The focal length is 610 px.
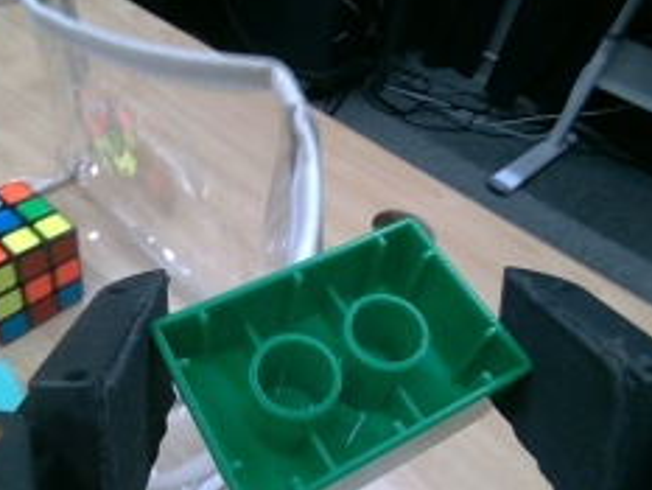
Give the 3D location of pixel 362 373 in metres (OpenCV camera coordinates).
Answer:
(0.005, 0.017, 0.082)

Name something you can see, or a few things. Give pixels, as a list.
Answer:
- green plastic building block (342, 365)

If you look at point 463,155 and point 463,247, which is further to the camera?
point 463,155

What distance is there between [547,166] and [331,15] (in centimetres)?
80.9

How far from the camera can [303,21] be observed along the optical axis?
1.763m

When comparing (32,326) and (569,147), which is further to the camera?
(569,147)

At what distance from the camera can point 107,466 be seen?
0.213 feet

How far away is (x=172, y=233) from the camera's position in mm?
414

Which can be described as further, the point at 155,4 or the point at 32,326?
the point at 155,4

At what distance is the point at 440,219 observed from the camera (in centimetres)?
49.9

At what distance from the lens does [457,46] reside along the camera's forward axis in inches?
90.38

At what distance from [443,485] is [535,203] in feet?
5.153

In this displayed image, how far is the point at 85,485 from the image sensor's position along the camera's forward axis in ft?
0.213

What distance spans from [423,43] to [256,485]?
241.4 cm

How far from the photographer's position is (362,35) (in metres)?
1.985

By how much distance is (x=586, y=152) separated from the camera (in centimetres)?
207.2

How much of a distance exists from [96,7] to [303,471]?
0.680m

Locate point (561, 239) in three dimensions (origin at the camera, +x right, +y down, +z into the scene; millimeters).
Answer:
(624, -13, 1673)
